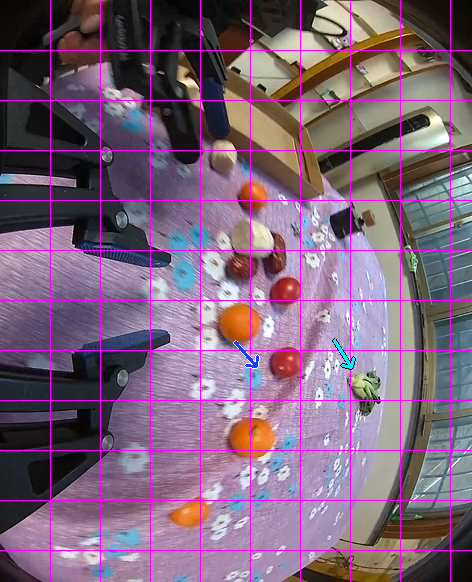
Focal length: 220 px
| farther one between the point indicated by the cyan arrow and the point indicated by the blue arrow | the point indicated by the cyan arrow |
